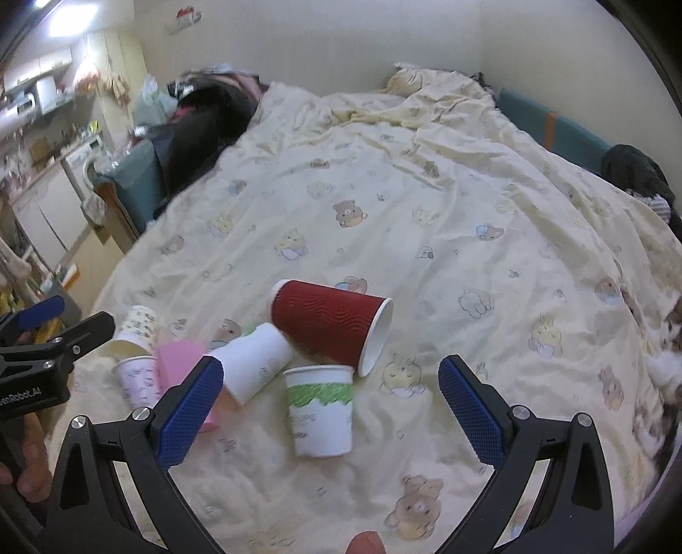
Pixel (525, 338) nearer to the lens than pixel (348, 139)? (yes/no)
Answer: Yes
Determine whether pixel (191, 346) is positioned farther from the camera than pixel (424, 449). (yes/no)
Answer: Yes
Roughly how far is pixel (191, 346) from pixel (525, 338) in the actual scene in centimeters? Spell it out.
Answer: Forty-one centimetres
